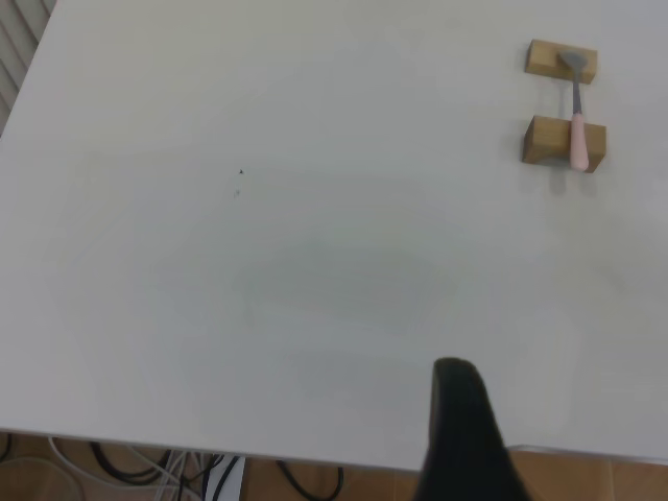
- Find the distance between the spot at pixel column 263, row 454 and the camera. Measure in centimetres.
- Somewhere near 45.4cm.
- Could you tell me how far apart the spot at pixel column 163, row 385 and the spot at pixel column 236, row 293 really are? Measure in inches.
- My estimate is 3.4in.
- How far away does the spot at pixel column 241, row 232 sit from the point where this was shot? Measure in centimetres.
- Looks like 52.7cm.
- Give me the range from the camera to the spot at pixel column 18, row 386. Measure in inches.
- Maybe 18.5in.
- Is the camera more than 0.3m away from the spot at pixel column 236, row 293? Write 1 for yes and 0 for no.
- 1
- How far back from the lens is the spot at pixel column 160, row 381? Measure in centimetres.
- 47.4cm or so.
